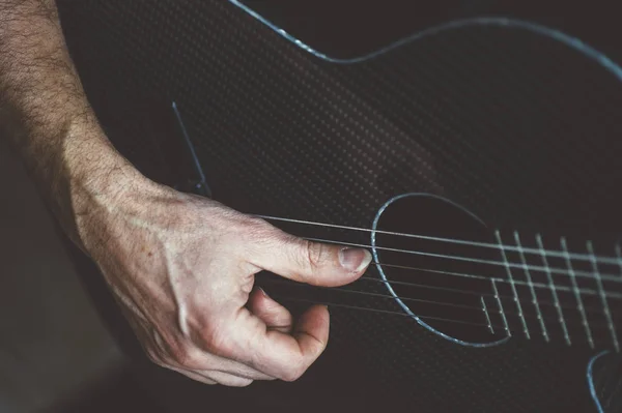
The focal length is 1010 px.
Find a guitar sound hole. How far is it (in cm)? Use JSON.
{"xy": [440, 267], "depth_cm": 59.5}
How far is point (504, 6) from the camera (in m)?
0.498
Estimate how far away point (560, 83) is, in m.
0.485
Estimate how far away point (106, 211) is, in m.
0.600
